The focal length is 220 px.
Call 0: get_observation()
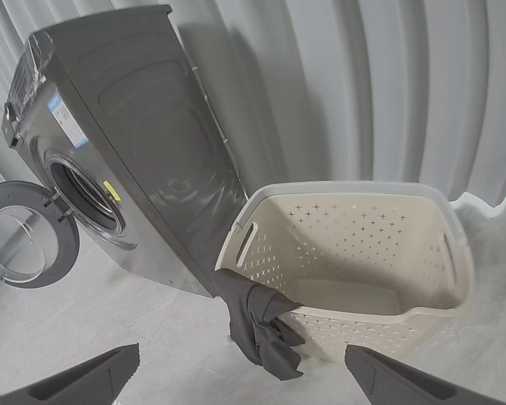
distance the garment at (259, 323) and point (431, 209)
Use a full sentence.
The distance separating the garment at (259, 323) and point (431, 209) is roughly 14.5 in.

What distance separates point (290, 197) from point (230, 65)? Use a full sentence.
Measured point to point, point (290, 197) and point (230, 65) are 22.2 in apart.

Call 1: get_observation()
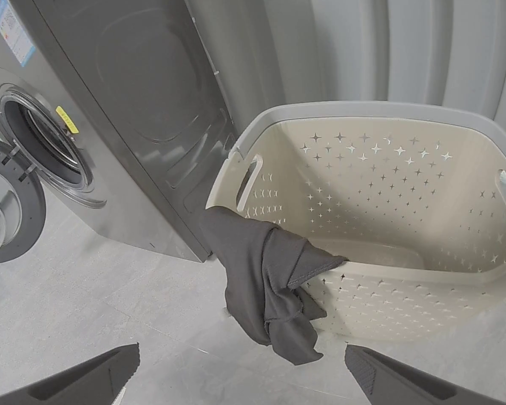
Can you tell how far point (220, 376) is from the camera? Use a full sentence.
From the lens, point (220, 376) is about 15.3 in away.

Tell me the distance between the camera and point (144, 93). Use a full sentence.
Point (144, 93) lies at roughly 14.7 in from the camera.

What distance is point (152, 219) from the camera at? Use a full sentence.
The camera's distance to point (152, 219) comes out to 18.6 in.

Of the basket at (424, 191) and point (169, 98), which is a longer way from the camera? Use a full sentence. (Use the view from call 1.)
Of the basket at (424, 191) and point (169, 98), the one farther from the camera is point (169, 98).

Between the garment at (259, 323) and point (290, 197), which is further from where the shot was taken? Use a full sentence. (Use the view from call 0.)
Comparing the garment at (259, 323) and point (290, 197), the more distant object is point (290, 197).

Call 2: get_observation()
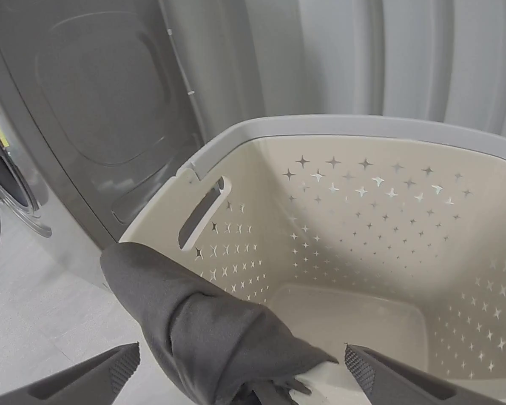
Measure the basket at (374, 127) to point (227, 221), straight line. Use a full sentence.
The 3D distance between the basket at (374, 127) and point (227, 221) comes to 8.3 in.

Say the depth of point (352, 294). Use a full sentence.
The z-distance from the camera to point (352, 294) is 16.1 in.

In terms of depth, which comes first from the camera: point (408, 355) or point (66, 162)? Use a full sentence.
Of point (408, 355) and point (66, 162), the camera is closer to point (66, 162).

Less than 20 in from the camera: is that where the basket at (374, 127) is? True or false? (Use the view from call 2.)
True

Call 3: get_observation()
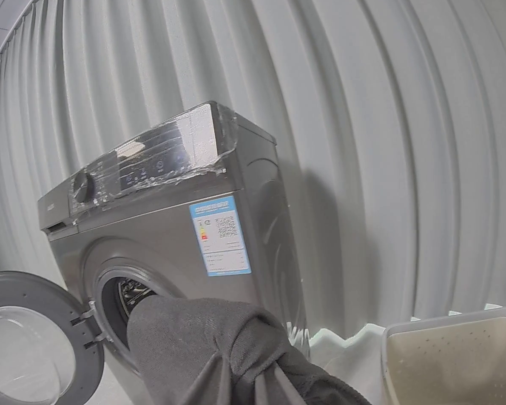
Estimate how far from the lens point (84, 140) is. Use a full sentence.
The depth of point (84, 140) is 40.3 in.

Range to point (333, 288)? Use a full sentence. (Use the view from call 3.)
The distance from the camera to point (333, 288) is 32.2 in.

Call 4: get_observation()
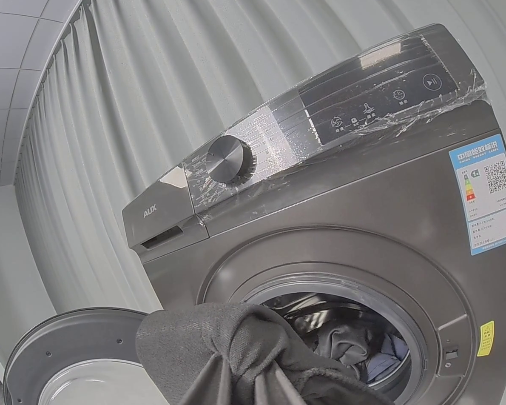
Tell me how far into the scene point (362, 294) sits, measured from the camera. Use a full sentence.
The camera is separated from point (362, 294) by 9.4 in.

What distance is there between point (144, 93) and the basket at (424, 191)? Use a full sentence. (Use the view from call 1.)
Point (144, 93) and the basket at (424, 191) are 21.7 in apart.

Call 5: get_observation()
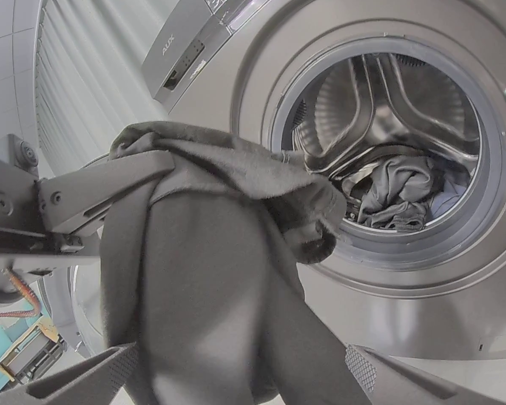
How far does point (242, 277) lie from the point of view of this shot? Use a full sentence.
The estimated depth of point (242, 277) from the camera is 4.0 in.

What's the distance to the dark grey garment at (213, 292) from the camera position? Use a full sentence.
The camera's distance to the dark grey garment at (213, 292) comes out to 3.8 in.

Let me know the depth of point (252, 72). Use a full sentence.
The depth of point (252, 72) is 11.9 in.

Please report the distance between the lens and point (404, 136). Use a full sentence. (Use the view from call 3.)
The estimated depth of point (404, 136) from the camera is 26.3 in.

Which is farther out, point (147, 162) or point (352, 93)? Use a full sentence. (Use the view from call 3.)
Of point (147, 162) and point (352, 93), the more remote from the camera is point (352, 93).

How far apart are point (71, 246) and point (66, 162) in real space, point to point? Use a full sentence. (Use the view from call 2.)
Point (71, 246) and point (66, 162) are 8.8 in apart.

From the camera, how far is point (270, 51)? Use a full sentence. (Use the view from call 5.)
Point (270, 51) is at a depth of 10.8 in.

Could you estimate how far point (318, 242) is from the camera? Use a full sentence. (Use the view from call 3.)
Seen from the camera, point (318, 242) lies at a depth of 33.2 in.

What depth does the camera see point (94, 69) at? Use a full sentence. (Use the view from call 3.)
The camera sees point (94, 69) at a depth of 37.4 in.

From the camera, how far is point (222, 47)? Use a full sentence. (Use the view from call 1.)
The camera sees point (222, 47) at a depth of 25.1 in.

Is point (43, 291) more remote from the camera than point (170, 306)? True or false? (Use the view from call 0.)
True

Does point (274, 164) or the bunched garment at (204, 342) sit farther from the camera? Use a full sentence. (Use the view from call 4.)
Ranking point (274, 164) and the bunched garment at (204, 342) by depth, the farther comes out as point (274, 164).

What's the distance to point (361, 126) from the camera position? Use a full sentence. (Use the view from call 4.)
Point (361, 126) sits 8.1 in from the camera.

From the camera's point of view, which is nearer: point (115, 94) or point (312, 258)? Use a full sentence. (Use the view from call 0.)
From the camera's viewpoint, the closer of point (115, 94) and point (312, 258) is point (115, 94).

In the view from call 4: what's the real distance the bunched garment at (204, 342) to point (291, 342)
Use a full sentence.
Going straight from the bunched garment at (204, 342) to point (291, 342) covers 1.4 in.

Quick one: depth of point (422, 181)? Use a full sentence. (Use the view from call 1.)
The camera depth at point (422, 181) is 13.8 in.

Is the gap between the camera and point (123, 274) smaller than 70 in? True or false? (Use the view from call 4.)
True

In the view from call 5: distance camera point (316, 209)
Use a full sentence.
As far as I can tell, point (316, 209) is 5.1 in from the camera.

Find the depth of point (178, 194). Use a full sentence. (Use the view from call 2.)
As far as I can tell, point (178, 194) is 7.8 in from the camera.

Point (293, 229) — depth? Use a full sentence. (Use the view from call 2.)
Point (293, 229) appears at a camera distance of 14.1 in.

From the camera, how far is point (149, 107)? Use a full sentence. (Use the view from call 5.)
From the lens, point (149, 107) is about 43.7 in away.

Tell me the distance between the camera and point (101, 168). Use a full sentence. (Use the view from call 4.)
Relative to the camera, point (101, 168) sits at a depth of 48.2 in.

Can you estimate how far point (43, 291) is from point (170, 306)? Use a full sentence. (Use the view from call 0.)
In the real scene, point (170, 306) and point (43, 291) are separated by 48.0 in, point to point.

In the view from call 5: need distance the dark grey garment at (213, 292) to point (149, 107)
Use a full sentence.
Measured in 3D, the distance from the dark grey garment at (213, 292) to point (149, 107) is 50.6 in.

